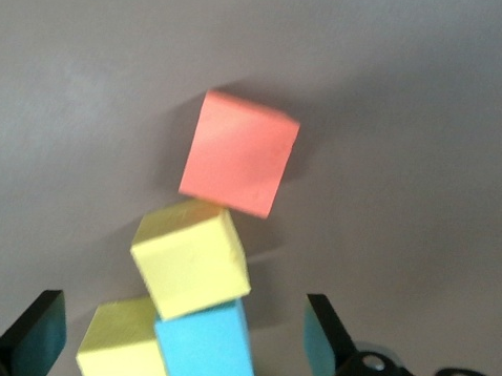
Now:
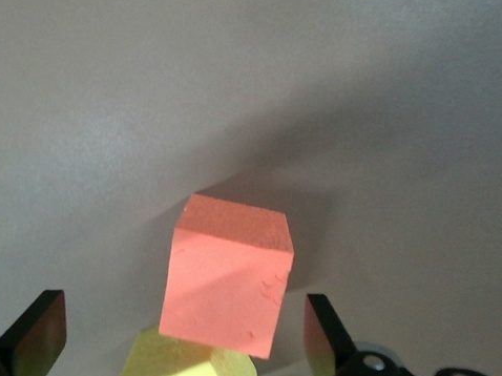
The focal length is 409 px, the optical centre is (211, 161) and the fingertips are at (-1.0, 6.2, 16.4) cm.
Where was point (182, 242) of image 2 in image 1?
[209, 109]
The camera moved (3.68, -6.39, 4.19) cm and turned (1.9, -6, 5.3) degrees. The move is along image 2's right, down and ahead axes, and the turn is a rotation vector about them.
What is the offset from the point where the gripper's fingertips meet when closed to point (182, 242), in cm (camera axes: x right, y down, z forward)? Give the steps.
In image 1: (209, 109)
Lens distortion: small
Without the rotation = (209, 109) rotated by (-1.9, 6, -5.3) degrees = (248, 121)
Disparity in y = 121 − 242 = -121 px
Pixels from centre = 121 − 161 = -40 px
Depth = (focal length × move down − pixels from centre × move ahead) / disparity = (409 × (-6.39) − (-40) × 4.19) / (-121) = (-2613.51 − (-167.6)) / (-121) = -2445.91 / (-121) = 20.2 cm
Right of the camera = (x − centre x) × depth / focal length = (182 − 211) × 20.2 / 409 = -1.4 cm
Down from the camera = (y − centre y) × depth / focal length = (242 − 161) × 20.2 / 409 = 4.0 cm
Offset = (right, down, depth) − fingertips = (-1.4, 4.0, 20.2) − (-1.0, 6.2, 16.4) = (-0.4, -2.2, 3.8) cm
Would closing now pinch that exact spot? no
